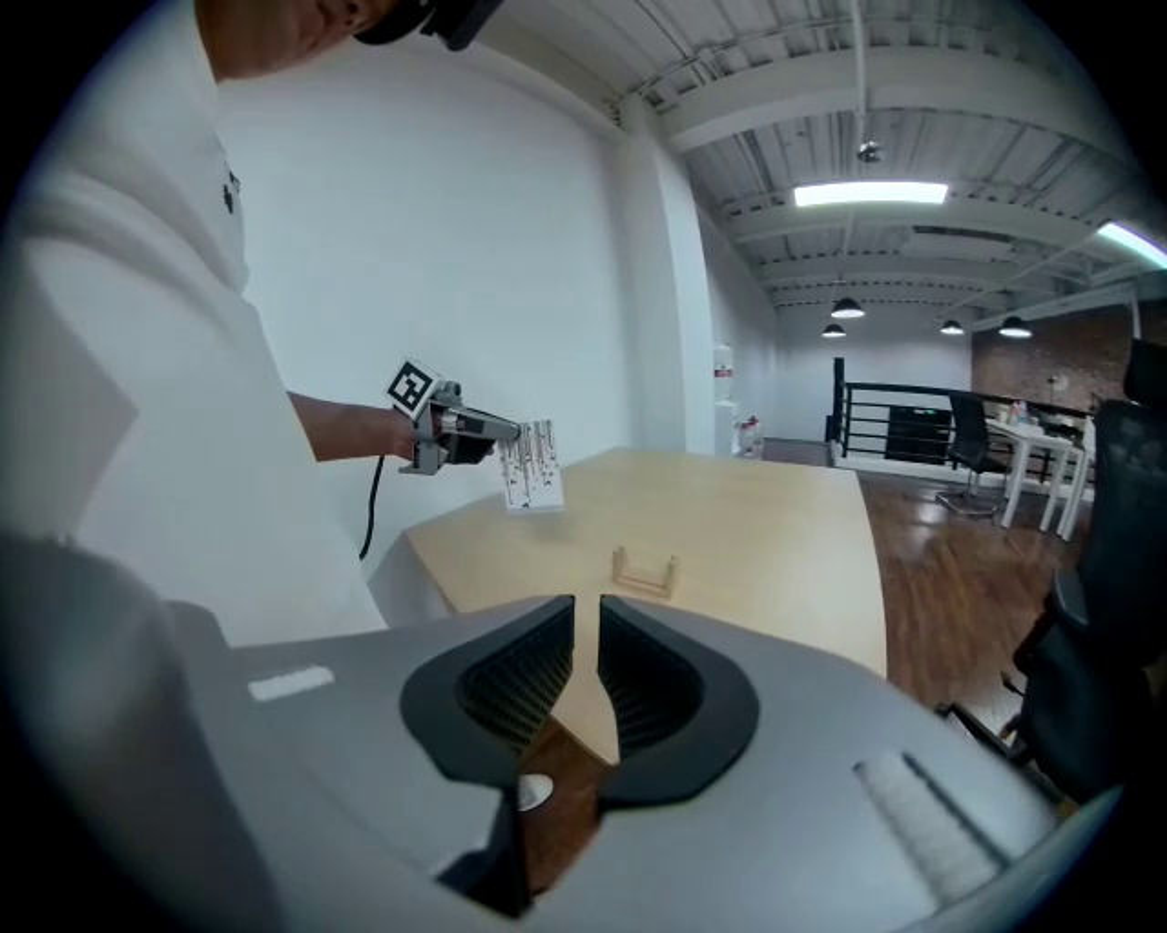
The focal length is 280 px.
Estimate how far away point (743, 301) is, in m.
3.027
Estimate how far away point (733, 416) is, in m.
1.867
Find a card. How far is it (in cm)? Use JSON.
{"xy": [533, 481], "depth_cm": 39.3}
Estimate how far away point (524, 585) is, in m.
0.439
